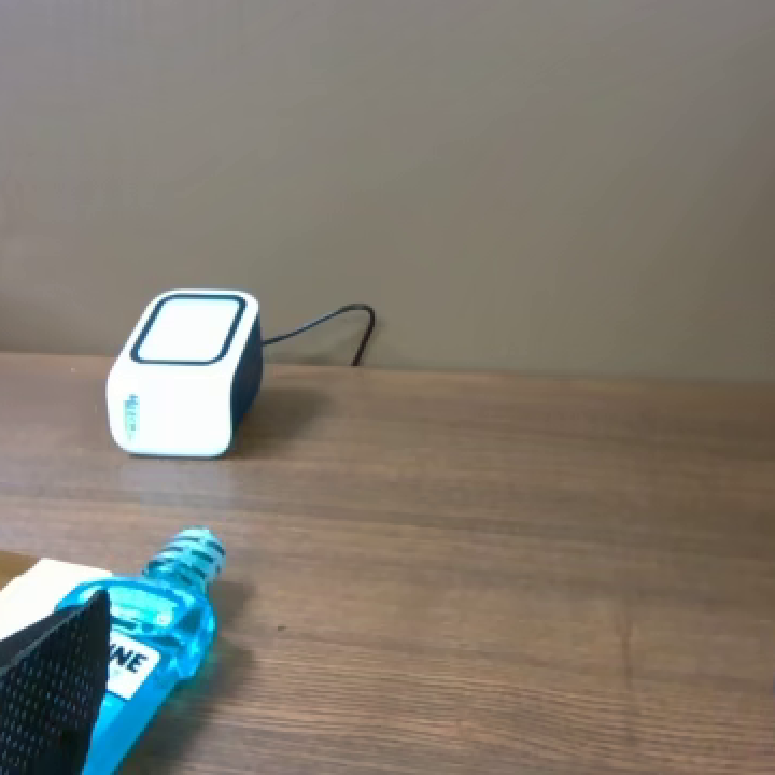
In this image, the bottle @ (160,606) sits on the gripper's left.
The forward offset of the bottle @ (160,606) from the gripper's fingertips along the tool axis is 17 cm.
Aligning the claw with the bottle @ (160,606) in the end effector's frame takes 13 cm left and 14 cm down.
